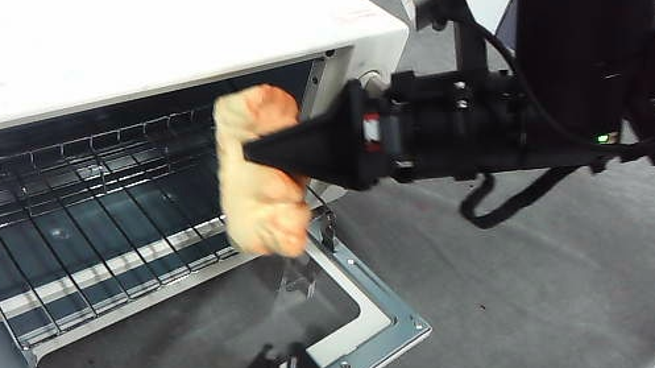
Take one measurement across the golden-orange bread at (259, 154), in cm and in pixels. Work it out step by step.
Real span ~ 10.3 cm
Endpoints: (251, 87), (271, 253)
Span in pixels = sqrt((271 - 251)**2 + (253 - 87)**2) = 167 px
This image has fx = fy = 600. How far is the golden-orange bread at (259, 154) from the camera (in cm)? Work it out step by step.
Distance from the camera = focal length * real span / span in pixels = 600 * 10.3 / 167 = 37.0 cm
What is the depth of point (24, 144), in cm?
49.9
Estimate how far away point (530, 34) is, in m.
0.29
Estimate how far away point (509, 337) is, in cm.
53.0
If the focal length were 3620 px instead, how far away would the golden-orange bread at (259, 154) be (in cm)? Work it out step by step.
Distance from the camera = focal length * real span / span in pixels = 3620 * 10.3 / 167 = 223.3 cm
